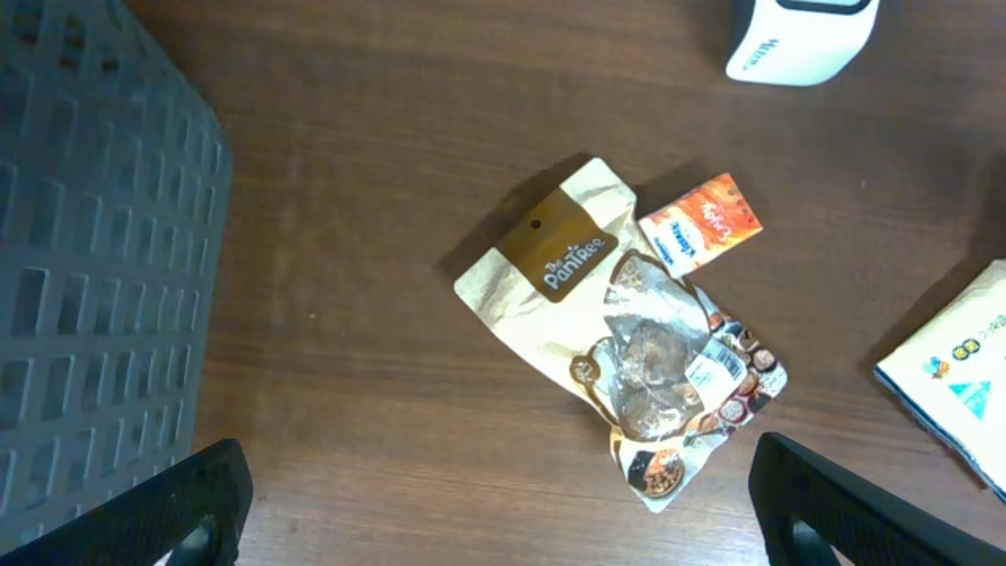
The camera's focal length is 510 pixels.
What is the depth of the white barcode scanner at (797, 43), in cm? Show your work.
Physical size: about 9.4 cm
Edge pixels: (731, 43), (865, 43)
Size in the image = 865 - 731 = 134 px
Distance from the camera = focal length * physical size / size in the image = 510 * 9.4 / 134 = 35.8 cm
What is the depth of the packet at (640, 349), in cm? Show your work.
Physical size: about 22.0 cm
Edge pixels: (524, 219), (722, 440)
Size in the image = sqrt((722 - 524)^2 + (440 - 219)^2) = 297 px
Distance from the camera = focal length * physical size / size in the image = 510 * 22.0 / 297 = 37.8 cm
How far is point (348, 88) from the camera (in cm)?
41.1
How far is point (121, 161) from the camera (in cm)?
24.5
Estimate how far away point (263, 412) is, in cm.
38.3
